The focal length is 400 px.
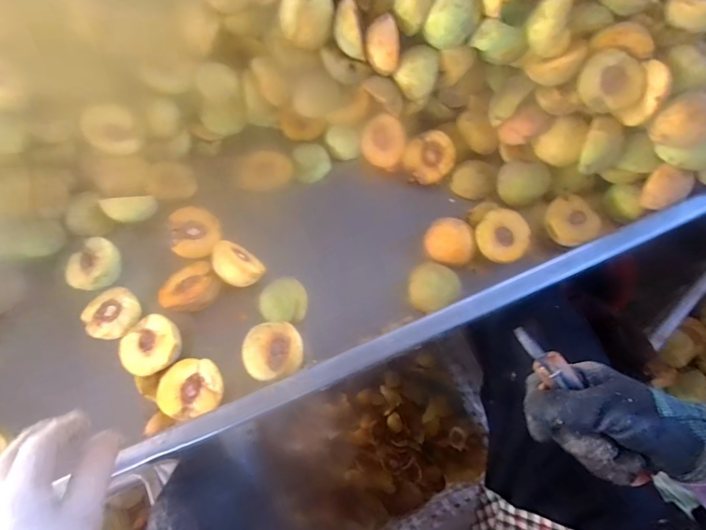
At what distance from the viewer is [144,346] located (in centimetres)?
41.7

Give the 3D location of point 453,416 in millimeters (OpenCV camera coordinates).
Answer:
(168, 252, 662)

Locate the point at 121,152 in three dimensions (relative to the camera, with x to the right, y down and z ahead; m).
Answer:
(-0.278, -0.135, 0.477)

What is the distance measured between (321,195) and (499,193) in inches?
8.89

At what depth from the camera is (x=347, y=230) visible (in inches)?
20.30

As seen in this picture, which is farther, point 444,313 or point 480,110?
point 480,110

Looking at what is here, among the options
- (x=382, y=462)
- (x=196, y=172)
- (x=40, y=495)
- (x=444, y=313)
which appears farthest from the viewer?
(x=382, y=462)

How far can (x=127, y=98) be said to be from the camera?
0.46 meters

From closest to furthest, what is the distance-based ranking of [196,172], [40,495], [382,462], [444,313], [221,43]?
[40,495] < [444,313] < [221,43] < [196,172] < [382,462]

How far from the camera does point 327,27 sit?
443 mm

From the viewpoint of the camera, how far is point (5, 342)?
0.48 metres

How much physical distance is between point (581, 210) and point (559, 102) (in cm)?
12.4

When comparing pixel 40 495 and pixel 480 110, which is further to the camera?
pixel 480 110

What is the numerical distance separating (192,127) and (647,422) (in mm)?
552

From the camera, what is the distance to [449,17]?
0.43 m

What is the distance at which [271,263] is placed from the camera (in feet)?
1.66

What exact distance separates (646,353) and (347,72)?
0.55 metres

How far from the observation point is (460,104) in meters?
0.49

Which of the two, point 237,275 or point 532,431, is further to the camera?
point 237,275

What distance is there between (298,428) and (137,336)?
0.934ft

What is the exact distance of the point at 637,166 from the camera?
44.1 cm

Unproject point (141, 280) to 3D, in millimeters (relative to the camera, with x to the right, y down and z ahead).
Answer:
(-288, 21, 541)

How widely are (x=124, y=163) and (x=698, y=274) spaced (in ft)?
2.82
